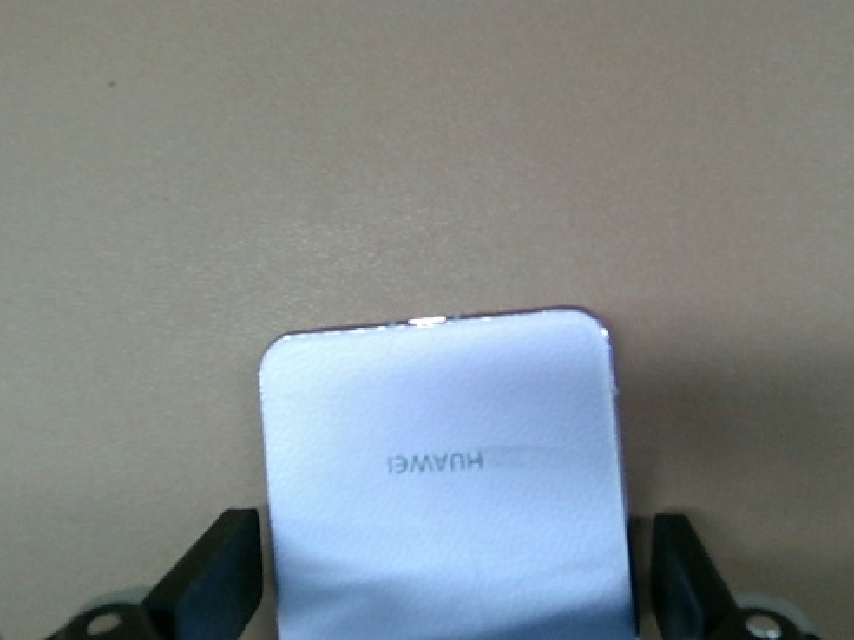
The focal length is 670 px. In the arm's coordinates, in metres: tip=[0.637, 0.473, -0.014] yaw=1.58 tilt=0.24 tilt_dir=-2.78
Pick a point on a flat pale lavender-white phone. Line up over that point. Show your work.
Flat pale lavender-white phone: at (446, 510)
Going straight down, the gripper lands at: (463, 531)
Gap right in the picture ≈ 0.000 m
Gap up in the picture ≈ 0.010 m
Picture right, in the arm's axes = (cos(yaw), sin(yaw)) = (cos(1.58), sin(1.58)) = (-0.009, 1.000)
Picture up, in the arm's axes = (-sin(yaw), cos(yaw)) = (-1.000, -0.009)
Move = gap right × picture right + gap up × picture up = 0.000 × (-0.009, 1.000) + 0.010 × (-1.000, -0.009) = (-0.010, 0.000) m
Goal = tip + move = (0.637, 0.473) + (-0.010, 0.000) = (0.627, 0.473) m
Distance to move = √((-0.010)² + 0.000²) = 0.010 m
Lined up to begin with (within 0.02 m)? 0.010 < 0.02, so yes
